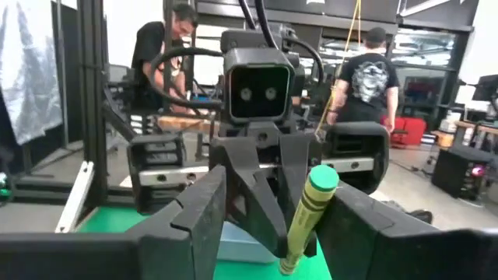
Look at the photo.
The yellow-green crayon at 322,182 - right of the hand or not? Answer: yep
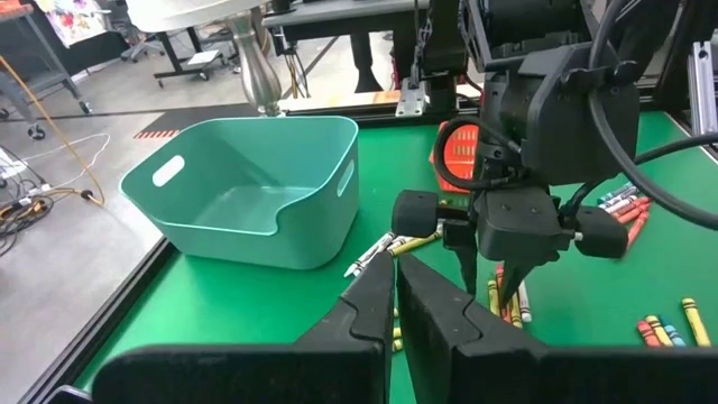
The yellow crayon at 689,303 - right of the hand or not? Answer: yep
